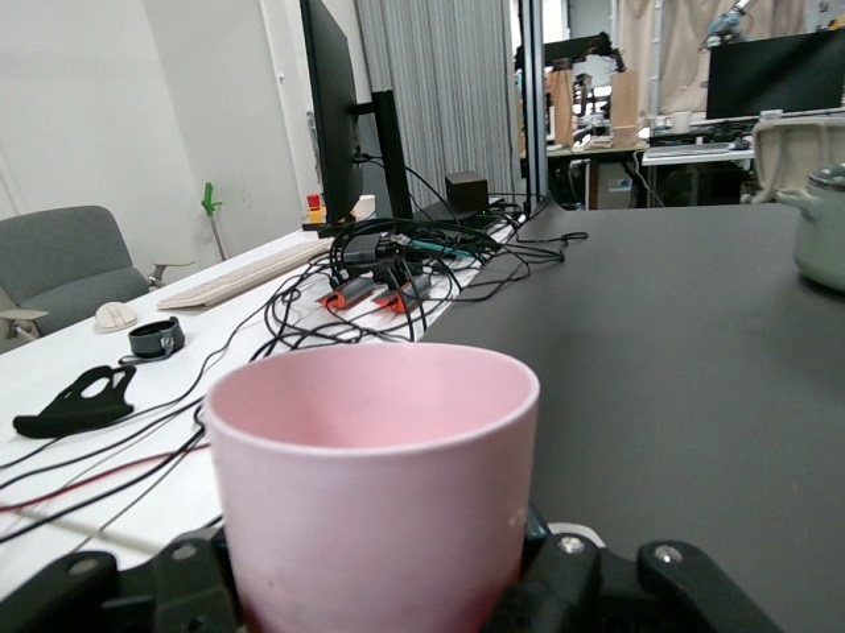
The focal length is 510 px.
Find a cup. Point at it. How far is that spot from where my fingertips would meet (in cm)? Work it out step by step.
Where the fingertips would meet: at (394, 515), depth ≈ 16.4 cm
Cup: at (374, 493), depth ≈ 8.2 cm
Ahead = object depth - fingertip depth = 8.2 - 16.4 = -8.2 cm
Right of the fingertips ≈ 0.2 cm
Down from the fingertips ≈ -3.5 cm
Straight-line distance = √(ahead² + right² + down²) = √((-8.2)² + 0.2² + (-3.5)²) = 8.9 cm
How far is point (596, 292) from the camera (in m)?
0.76
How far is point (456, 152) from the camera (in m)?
2.49
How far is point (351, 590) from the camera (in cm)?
8.8
